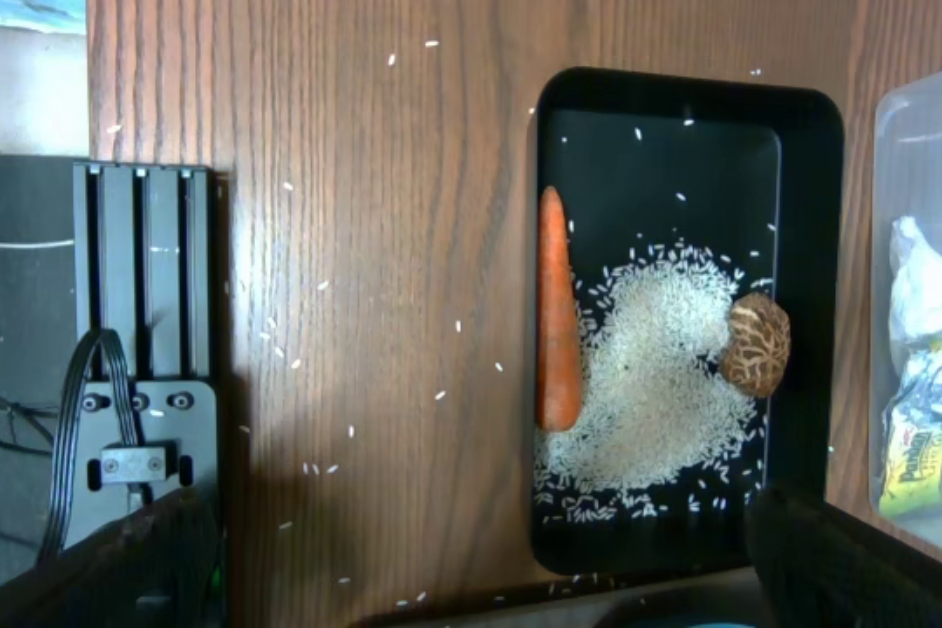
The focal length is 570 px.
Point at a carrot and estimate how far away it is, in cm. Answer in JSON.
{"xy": [557, 328], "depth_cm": 31.1}
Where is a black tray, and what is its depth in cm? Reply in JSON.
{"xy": [750, 164], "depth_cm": 35.4}
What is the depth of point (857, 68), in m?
0.369
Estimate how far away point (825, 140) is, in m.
0.329
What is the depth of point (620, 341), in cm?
34.2
